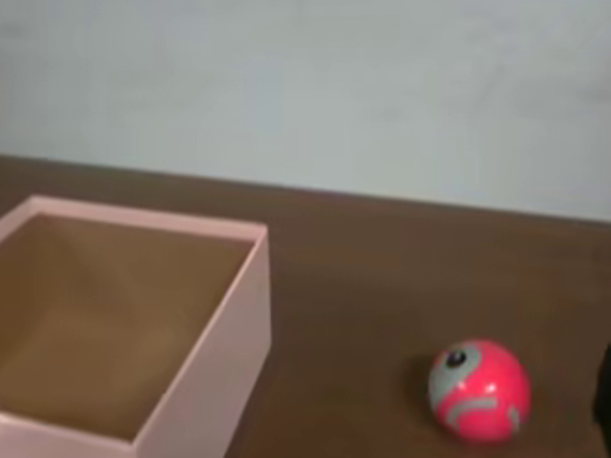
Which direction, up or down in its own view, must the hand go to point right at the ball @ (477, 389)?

Needs to go down.

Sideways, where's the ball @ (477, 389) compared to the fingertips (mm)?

113 mm right or so.

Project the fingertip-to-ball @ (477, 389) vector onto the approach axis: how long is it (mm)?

186 mm in the pointing direction.

